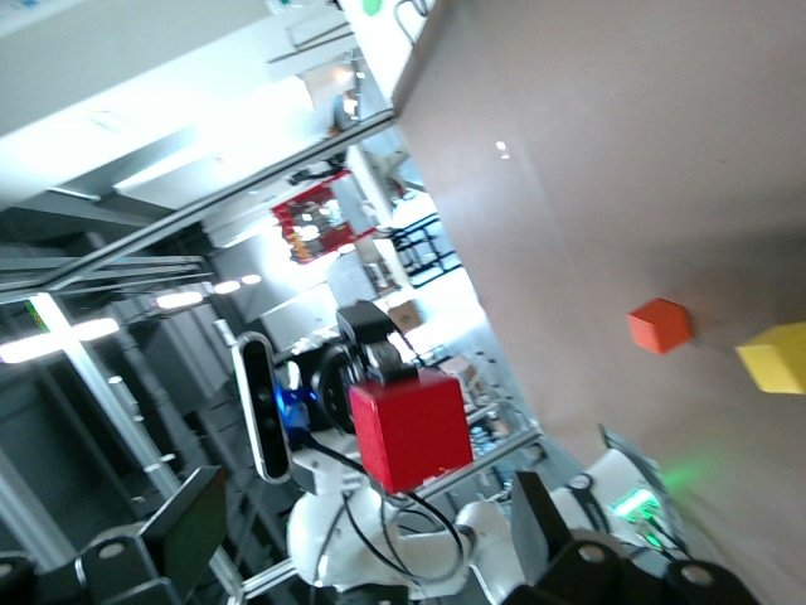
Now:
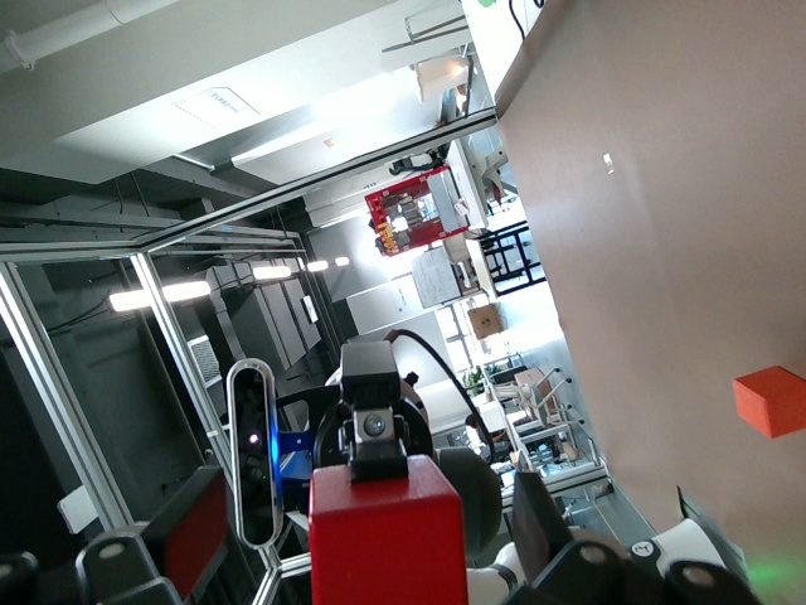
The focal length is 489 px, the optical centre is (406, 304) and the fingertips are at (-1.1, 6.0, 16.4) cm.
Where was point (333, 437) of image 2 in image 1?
[332, 382]
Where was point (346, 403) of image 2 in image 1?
[355, 344]
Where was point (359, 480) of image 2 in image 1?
[388, 382]
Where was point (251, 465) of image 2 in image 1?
[265, 416]
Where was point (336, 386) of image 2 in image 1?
[319, 347]
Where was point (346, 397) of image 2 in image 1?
[356, 338]
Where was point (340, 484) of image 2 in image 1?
[372, 389]
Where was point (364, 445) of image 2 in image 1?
[381, 365]
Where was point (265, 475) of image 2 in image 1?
[276, 423]
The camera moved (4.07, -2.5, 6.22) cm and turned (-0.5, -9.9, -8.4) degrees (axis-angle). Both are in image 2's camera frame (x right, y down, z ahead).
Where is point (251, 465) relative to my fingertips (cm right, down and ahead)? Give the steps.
Same point in image 1: (265, 416)
Lens distortion: small
Corrected for the turn = (265, 416) rotated by (0.5, 9.9, 8.4) degrees = (339, 393)
Disparity in x = 339 - 251 = 88 px
Pixels from centre = 339 - 406 = -67 px
Depth = (focal length * move right - pixels from centre * move ahead) / disparity = (489 * 4.07 - (-67) * 6.22) / 88 = (1990.23 - (-416.74)) / 88 = 2406.97 / 88 = 27.4 cm
Right of the camera = (x - centre x) * depth / focal length = (251 - 406) * 27.4 / 489 = -8.7 cm
Down from the camera = (y - centre y) * depth / focal length = (465 - 304) * 27.4 / 489 = 9.0 cm
From the fingertips = (right, down, depth) - fingertips = (-8.7, 9.0, 27.4) - (-1.1, 6.0, 16.4) = (-7.6, 3.0, 11.0) cm
Between the fingers? no
